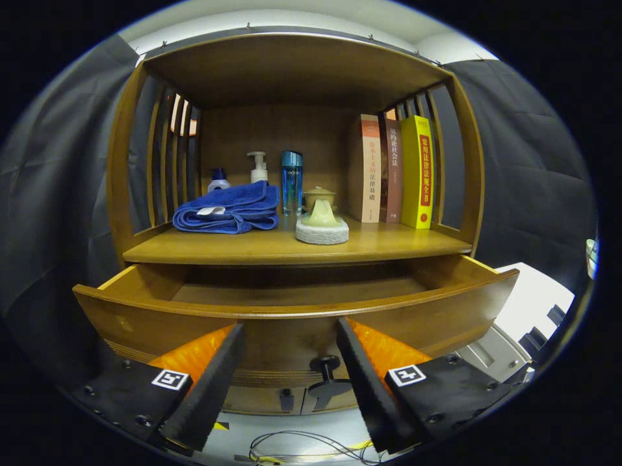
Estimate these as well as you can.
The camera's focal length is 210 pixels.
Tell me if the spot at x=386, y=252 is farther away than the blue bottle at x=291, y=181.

no

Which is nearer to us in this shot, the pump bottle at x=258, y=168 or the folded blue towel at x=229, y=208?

the folded blue towel

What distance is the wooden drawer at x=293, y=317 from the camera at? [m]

0.146 m

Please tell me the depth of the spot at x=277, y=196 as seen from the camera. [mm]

410 mm

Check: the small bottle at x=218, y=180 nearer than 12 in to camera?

no

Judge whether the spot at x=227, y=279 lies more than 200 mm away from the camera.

yes

